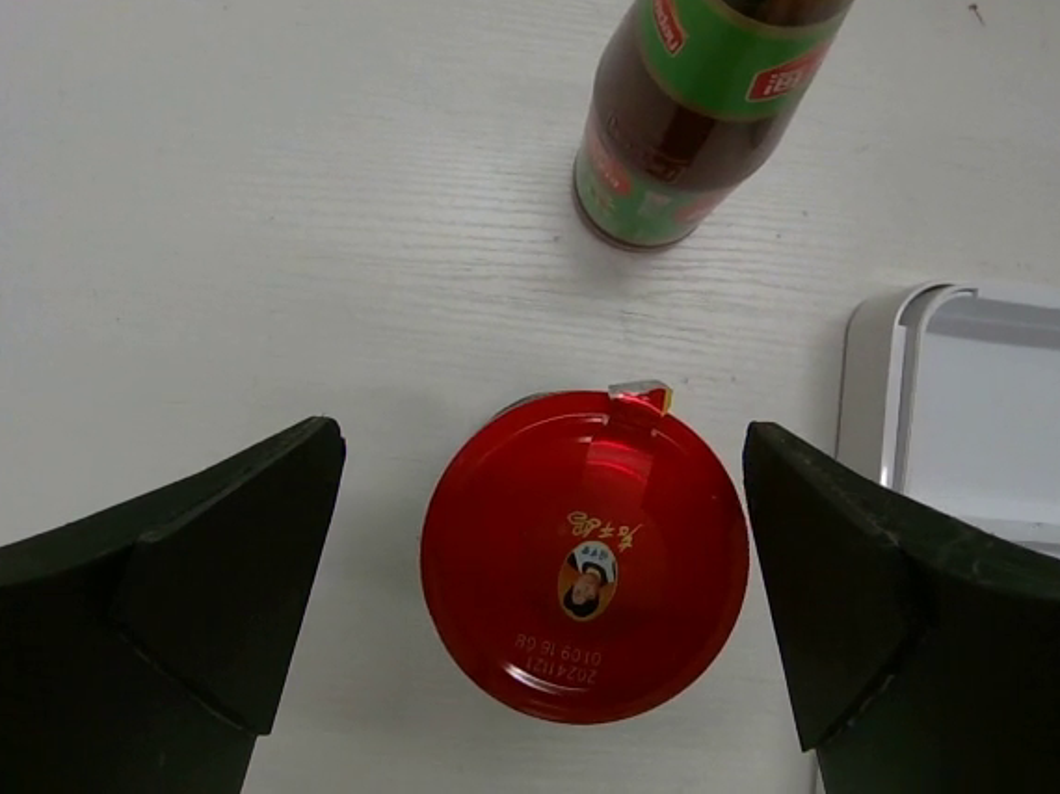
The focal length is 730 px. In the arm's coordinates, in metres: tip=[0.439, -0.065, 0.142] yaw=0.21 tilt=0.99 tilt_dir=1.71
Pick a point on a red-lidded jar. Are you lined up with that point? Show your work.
Red-lidded jar: at (584, 538)
Spot straight below the gripper: (538, 436)
Offset right in the picture ~ 0.009 m
Offset up in the picture ~ -0.020 m
Picture right, in the arm's axes = (cos(yaw), sin(yaw)) = (cos(0.21), sin(0.21)) = (0.978, 0.208)
Picture up, in the arm's axes = (-sin(yaw), cos(yaw)) = (-0.208, 0.978)
Move = offset right * picture right + offset up * picture up = 0.009 * (0.978, 0.208) + (-0.020) * (-0.208, 0.978) = (0.013, -0.018) m
New position = tip + move = (0.439, -0.065) + (0.013, -0.018) = (0.452, -0.083) m
Distance to move = sqrt(0.013**2 + (-0.018)**2) = 0.022 m
Lined up (within 0.02 m)? 0.022 >= 0.02, so no
